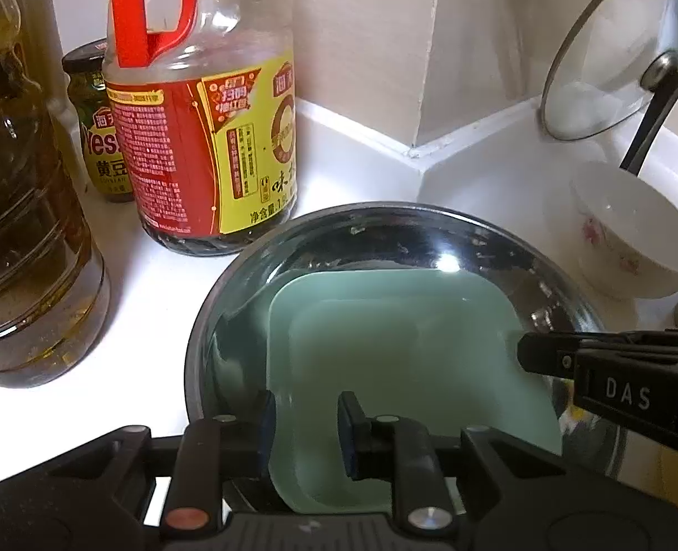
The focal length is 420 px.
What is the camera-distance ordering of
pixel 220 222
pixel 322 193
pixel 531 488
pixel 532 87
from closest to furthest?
pixel 531 488 < pixel 220 222 < pixel 322 193 < pixel 532 87

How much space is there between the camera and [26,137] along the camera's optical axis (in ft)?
0.441

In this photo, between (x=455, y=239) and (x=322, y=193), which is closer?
(x=455, y=239)

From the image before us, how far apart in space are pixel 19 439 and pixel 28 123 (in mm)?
159

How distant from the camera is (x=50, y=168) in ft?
0.509

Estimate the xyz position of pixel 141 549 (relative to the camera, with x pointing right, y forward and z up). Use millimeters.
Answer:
(-28, 46, -40)

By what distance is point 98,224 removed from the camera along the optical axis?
27.8cm

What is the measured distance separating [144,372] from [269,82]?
0.165m

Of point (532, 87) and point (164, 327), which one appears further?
point (532, 87)

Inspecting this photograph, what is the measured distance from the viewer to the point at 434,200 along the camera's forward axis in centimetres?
28.4

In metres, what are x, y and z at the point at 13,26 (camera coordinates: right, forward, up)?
(-0.139, 0.115, 0.113)

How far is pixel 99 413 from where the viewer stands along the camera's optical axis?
6.97 inches

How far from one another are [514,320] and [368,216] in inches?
4.07

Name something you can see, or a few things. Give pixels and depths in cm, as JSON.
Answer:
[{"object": "square green plate", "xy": [403, 348], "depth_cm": 21.5}, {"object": "round steel plate", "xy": [376, 214], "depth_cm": 24.2}, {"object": "small green-lidded jar", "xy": [97, 131], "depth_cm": 24.9}]

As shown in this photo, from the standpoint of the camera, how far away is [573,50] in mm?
294

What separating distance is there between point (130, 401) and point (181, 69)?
0.543 ft

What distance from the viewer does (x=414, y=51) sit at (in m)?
0.217

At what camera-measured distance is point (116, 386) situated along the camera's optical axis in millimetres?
189
